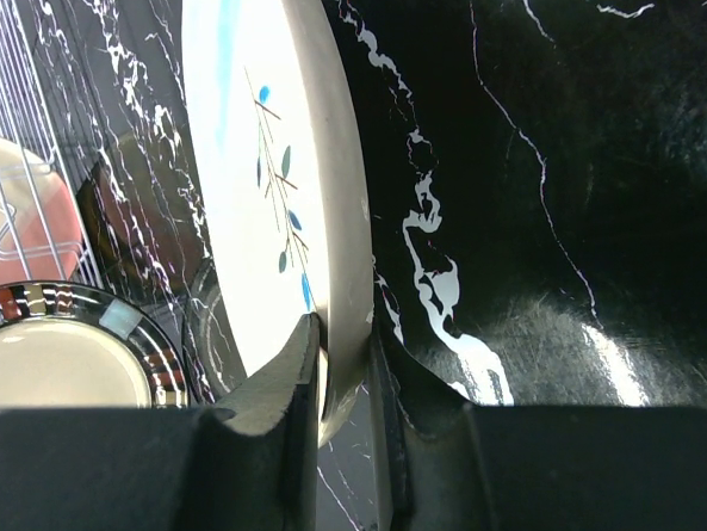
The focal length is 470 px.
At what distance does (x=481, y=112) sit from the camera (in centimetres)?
15.9

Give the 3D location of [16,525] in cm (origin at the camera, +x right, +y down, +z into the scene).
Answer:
(-2.1, 1.6, 2.9)

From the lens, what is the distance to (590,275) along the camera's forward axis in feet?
0.48

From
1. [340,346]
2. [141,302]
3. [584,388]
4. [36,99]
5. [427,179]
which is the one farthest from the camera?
[36,99]

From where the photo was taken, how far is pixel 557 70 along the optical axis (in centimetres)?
13.9

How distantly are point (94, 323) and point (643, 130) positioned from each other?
0.39 m

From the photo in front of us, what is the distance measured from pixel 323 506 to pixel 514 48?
272 millimetres

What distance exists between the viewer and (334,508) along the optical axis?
0.28 m

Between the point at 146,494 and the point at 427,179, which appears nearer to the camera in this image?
the point at 146,494

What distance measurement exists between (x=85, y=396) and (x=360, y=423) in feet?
0.82

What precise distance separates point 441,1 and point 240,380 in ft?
0.88

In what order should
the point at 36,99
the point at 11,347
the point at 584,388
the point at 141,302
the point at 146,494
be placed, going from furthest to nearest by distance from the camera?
the point at 36,99 → the point at 141,302 → the point at 11,347 → the point at 584,388 → the point at 146,494

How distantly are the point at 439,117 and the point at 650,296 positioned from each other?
91 mm

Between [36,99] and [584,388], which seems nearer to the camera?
[584,388]

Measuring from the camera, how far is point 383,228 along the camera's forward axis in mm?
204

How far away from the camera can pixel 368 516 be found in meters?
0.26

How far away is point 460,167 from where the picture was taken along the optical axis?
17.0cm

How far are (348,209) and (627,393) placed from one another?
10.7 cm

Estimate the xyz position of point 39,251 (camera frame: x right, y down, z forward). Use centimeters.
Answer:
(-31.6, -1.4, 46.5)

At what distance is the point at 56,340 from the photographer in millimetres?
369

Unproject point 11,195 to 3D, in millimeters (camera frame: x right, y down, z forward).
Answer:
(-337, -69, 454)

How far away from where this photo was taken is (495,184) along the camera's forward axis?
16.2cm

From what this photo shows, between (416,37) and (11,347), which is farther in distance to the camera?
(11,347)
